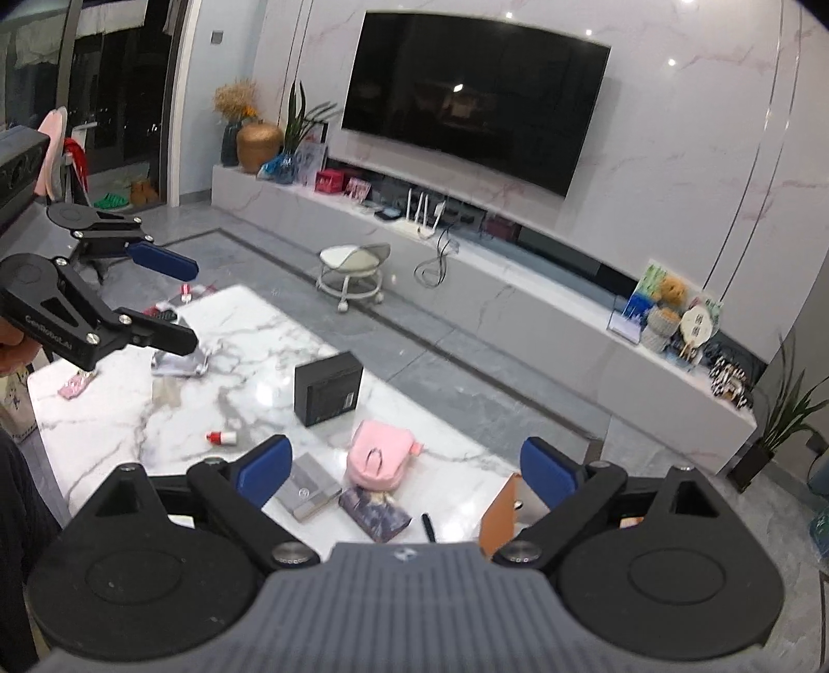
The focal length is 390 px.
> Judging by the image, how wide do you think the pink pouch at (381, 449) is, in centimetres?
About 8.4 cm
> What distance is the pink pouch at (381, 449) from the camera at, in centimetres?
About 54.5 cm
